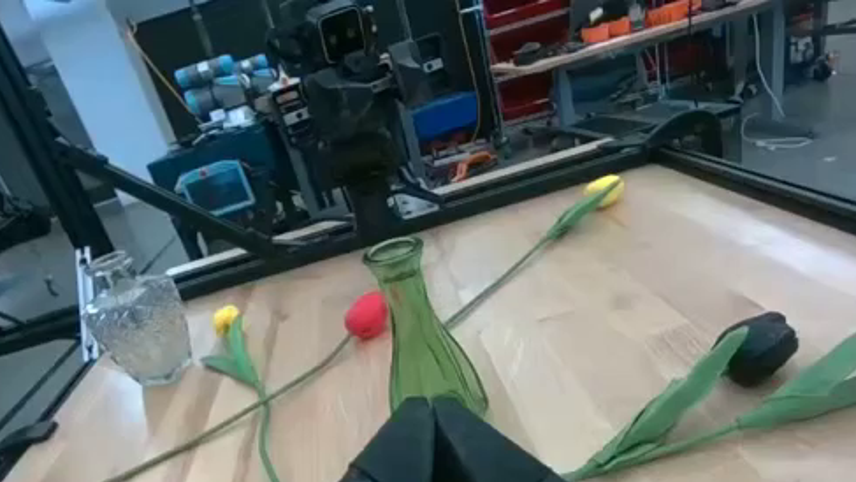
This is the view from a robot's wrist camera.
Reading this image like a line of English text, which would you reach first, the leaf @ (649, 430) or the green vase?
The green vase.
To close the gap between the leaf and the green vase by moving only the green vase, which way should the arm slide it in the image, right or left?
Right.
